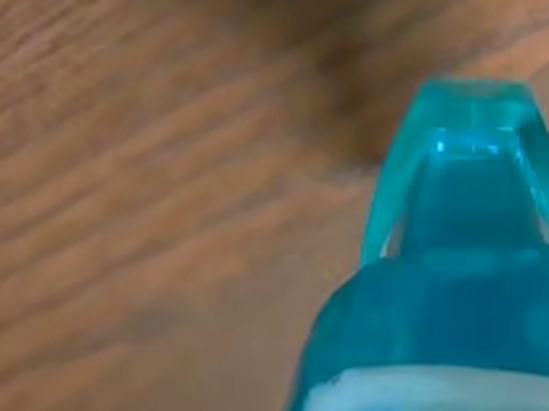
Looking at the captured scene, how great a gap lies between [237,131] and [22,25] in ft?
0.228

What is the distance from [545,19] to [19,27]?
0.507 ft

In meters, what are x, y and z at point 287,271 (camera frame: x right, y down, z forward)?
(0.005, 0.021, 0.269)

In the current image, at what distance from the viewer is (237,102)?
26.7 centimetres

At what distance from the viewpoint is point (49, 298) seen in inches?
11.24

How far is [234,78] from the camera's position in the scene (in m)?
0.266

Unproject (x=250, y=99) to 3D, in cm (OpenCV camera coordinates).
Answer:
(-0.6, -3.1, 26.6)

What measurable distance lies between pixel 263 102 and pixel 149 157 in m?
0.039

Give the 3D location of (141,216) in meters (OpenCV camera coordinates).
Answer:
(-0.038, 0.004, 0.276)

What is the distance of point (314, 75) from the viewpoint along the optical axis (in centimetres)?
26.1

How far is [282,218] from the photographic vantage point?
26.8cm

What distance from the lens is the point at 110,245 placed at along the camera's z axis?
0.280 metres

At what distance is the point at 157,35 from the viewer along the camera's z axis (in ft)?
0.883

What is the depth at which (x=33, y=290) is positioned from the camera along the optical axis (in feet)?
0.938

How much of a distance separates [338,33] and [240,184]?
5.4 cm

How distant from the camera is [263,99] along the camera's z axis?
265 mm
